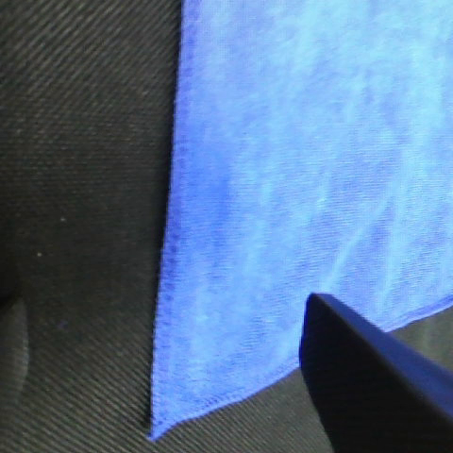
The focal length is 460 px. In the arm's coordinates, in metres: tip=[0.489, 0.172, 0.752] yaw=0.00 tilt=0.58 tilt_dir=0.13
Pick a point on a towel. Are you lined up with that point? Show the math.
Towel: pixel (320, 175)
Spot straight below the gripper: (118, 290)
Gap right in the image ≈ 0.095 m
Gap up in the image ≈ 0.024 m
Image right, in the arm's axes = (cos(yaw), sin(yaw)) = (cos(0.00), sin(0.00)) = (1.000, 0.000)
Image up, in the arm's axes = (-sin(yaw), cos(yaw)) = (0.000, 1.000)
Move = gap right × image right + gap up × image up = 0.095 × (1.000, 0.000) + 0.024 × (0.000, 1.000) = (0.095, 0.024) m
Goal = tip + move = (0.489, 0.172) + (0.095, 0.024) = (0.584, 0.196) m
Distance to move = √(0.095² + 0.024²) = 0.098 m
Lined up (within 0.02 m)? 0.098 ≥ 0.02, so no
